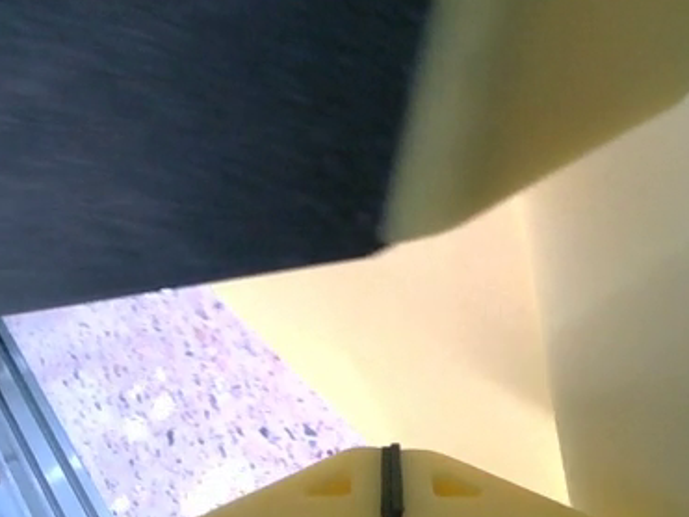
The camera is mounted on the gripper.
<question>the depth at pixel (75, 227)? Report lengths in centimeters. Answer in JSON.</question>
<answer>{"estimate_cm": 5.0}</answer>
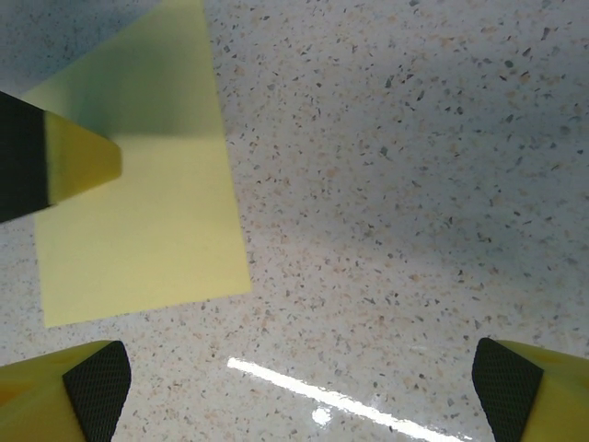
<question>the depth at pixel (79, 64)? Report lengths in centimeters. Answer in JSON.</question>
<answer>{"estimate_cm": 26.4}</answer>
